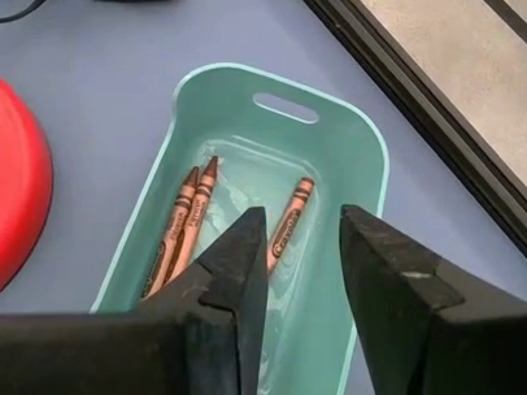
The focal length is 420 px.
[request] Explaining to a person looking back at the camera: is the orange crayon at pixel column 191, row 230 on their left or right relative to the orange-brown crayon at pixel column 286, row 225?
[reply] Right.
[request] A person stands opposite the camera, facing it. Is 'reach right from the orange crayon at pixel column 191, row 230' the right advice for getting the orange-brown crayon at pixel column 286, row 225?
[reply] No.
